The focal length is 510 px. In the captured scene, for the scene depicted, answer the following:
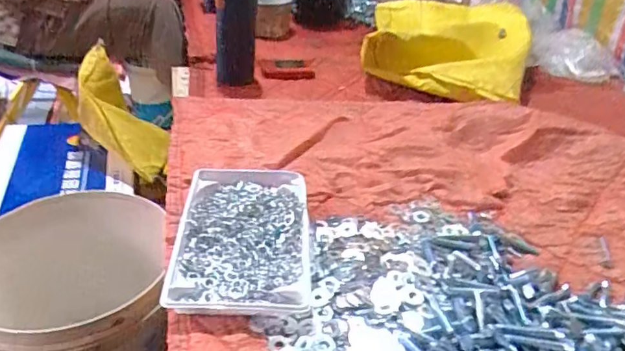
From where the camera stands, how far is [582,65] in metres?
1.07

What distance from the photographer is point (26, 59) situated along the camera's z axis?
45.36 inches

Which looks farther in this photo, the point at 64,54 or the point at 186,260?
the point at 64,54

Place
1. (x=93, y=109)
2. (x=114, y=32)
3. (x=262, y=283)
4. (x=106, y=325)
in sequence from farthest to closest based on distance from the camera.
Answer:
1. (x=114, y=32)
2. (x=93, y=109)
3. (x=106, y=325)
4. (x=262, y=283)

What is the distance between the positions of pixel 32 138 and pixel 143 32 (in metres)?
0.32

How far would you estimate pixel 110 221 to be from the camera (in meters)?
0.82

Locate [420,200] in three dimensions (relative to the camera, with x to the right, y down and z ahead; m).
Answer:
(0.146, 0.033, 0.707)

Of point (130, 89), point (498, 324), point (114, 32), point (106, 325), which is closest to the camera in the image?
point (498, 324)

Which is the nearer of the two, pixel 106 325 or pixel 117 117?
pixel 106 325

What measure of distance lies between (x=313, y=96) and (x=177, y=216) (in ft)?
1.20

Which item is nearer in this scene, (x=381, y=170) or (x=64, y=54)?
(x=381, y=170)

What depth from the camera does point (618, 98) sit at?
3.216 ft

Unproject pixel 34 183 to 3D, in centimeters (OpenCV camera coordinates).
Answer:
(-55.2, 1.5, 100.0)

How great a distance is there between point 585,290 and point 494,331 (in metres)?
0.18

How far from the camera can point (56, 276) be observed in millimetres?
788

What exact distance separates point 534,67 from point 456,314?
0.74 meters

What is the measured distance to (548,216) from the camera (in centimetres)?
69.4

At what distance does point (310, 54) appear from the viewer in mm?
1023

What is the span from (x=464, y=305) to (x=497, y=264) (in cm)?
9.3

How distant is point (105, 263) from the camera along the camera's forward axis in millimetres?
823

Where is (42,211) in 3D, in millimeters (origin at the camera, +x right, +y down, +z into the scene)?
(-410, 55, 767)

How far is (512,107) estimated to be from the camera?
0.81 m

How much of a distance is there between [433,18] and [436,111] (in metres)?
0.45
